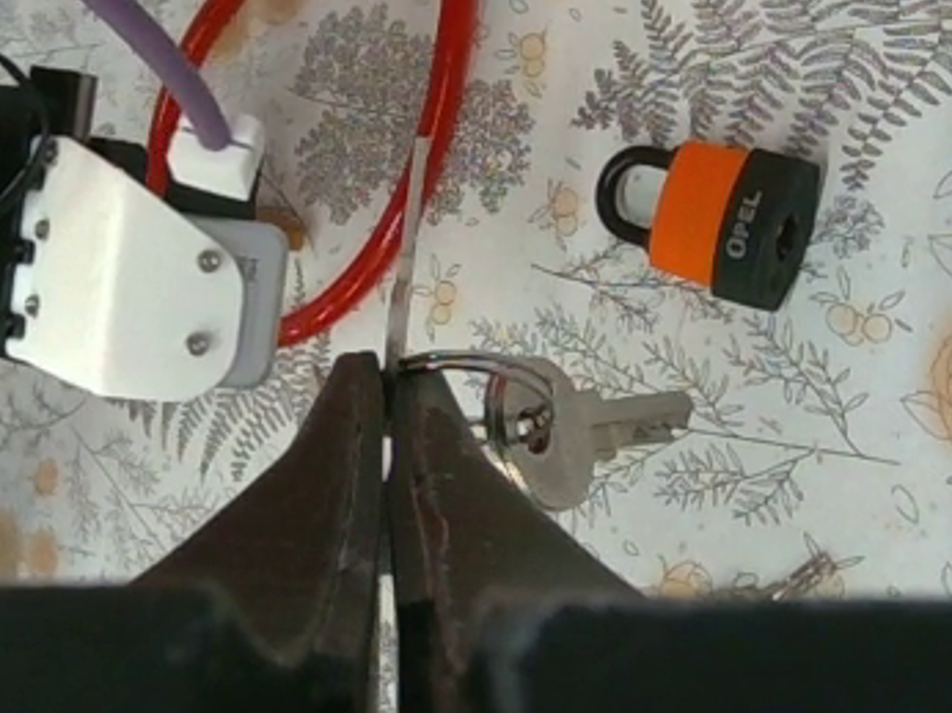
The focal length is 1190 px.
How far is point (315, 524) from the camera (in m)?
0.09
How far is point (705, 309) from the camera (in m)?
0.38
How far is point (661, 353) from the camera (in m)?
0.39
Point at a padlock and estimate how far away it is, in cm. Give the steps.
Location: (725, 235)
Opposite edges: (687, 279), (719, 148)
Size in pixels = √((719 − 687)² + (279 − 148)²) = 135 px
Physical size ≈ 4.1 cm
Depth = focal length × physical size ÷ size in pixels = 1190 × 4.1 ÷ 135 = 36.1 cm
